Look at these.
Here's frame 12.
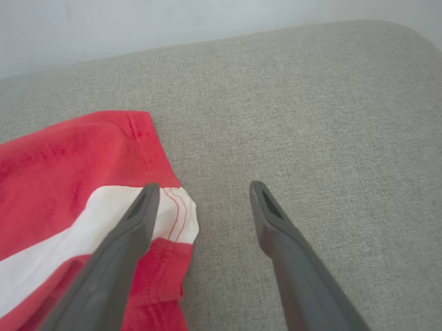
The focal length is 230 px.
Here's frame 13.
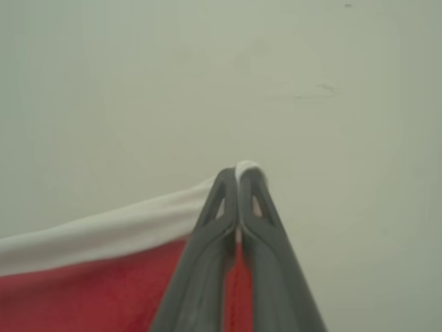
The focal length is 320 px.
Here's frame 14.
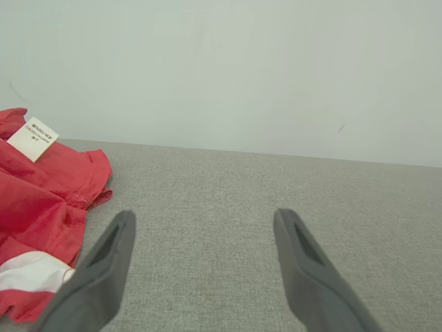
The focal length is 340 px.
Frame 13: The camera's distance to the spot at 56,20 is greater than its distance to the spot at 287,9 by 2.7 in.
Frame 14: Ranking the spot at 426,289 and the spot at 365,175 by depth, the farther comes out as the spot at 365,175.
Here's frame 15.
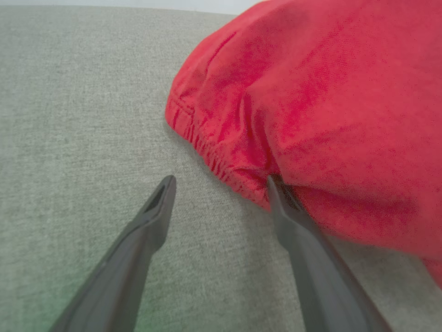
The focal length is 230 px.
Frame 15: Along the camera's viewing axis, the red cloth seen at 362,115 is 3.2 in out.
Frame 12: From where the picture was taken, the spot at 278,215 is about 3.5 in away.
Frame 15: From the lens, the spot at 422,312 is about 4.4 in away.
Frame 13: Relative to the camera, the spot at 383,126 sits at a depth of 15.8 in.
